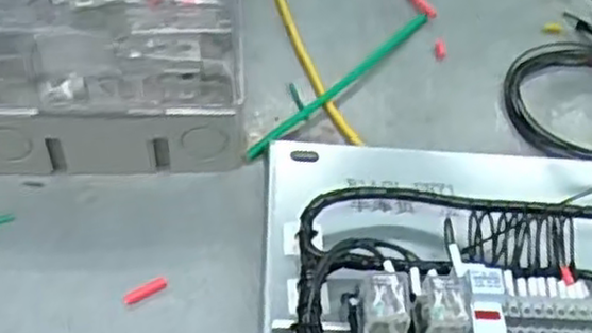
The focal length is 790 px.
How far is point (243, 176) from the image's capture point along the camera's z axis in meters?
0.537

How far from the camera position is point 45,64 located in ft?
1.648

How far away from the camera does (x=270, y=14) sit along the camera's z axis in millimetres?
647

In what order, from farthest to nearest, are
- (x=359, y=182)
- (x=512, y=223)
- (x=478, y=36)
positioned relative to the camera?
(x=478, y=36)
(x=359, y=182)
(x=512, y=223)

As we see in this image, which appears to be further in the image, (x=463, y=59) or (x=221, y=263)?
(x=463, y=59)

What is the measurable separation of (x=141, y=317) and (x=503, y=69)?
0.342 m

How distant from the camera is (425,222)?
0.505 m

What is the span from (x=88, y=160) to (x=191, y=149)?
69 mm

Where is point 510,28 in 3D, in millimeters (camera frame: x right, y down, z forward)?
(180, -116, 657)

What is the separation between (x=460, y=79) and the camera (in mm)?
619

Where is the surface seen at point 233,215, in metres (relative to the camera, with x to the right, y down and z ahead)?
(-0.041, 0.032, 0.517)

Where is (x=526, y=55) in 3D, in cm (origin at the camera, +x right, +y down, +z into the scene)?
(18.6, -8.9, 63.3)

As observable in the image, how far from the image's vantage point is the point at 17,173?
0.530 m

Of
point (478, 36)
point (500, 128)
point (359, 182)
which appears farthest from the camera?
point (478, 36)

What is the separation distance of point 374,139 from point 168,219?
162mm

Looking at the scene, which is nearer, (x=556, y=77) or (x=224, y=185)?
(x=224, y=185)

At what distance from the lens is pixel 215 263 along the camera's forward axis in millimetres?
493

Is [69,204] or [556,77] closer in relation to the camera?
[69,204]

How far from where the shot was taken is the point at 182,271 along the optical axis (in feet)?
1.605

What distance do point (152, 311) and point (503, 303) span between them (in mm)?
204

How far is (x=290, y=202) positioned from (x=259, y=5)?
0.220m

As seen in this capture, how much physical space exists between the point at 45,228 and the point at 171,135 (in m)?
0.099

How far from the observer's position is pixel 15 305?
470mm
